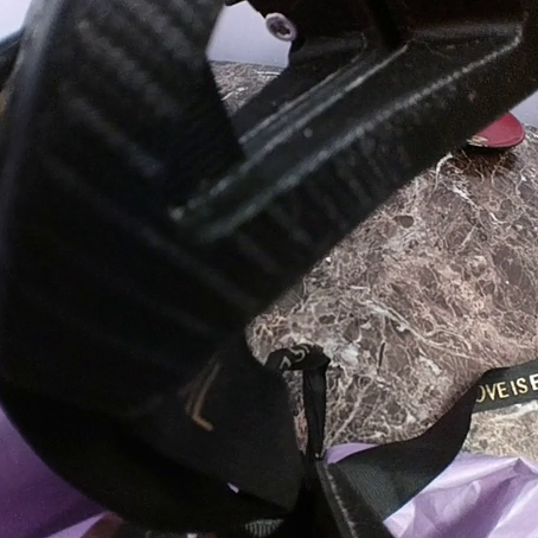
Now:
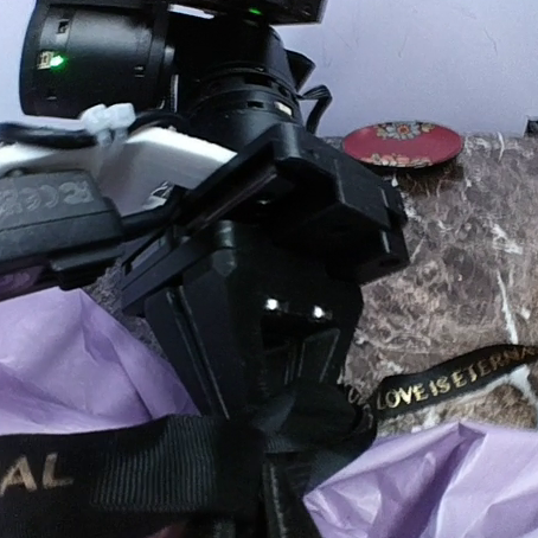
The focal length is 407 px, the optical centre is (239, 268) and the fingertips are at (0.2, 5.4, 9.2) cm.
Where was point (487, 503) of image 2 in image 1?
out of view
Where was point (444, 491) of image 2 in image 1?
[493, 527]
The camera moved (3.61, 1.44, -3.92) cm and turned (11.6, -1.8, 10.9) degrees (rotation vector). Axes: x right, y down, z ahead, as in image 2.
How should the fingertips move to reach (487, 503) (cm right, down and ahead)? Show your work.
Same point in image 1: out of view, so can't triangulate
Estimated depth ≈ 11.4 cm
Right of the camera ≈ 9.2 cm
Down from the camera ≈ 8.7 cm
Offset = (right, down, depth) − fingertips = (9.2, 8.7, 11.4) − (0.2, 5.4, 9.2) = (9.0, 3.3, 2.2) cm
Is that point where the fingertips would close? no
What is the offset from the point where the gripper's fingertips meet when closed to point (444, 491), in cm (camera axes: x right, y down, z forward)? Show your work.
Same point in image 1: (493, 527)
Lens distortion: too large to triangulate
Estimated depth ≈ 11.8 cm
Right of the camera ≈ 7.4 cm
Down from the camera ≈ 8.0 cm
Offset = (right, down, depth) − fingertips = (7.4, 8.0, 11.8) − (0.2, 5.4, 9.2) = (7.2, 2.6, 2.6) cm
Is that point where the fingertips would close? no
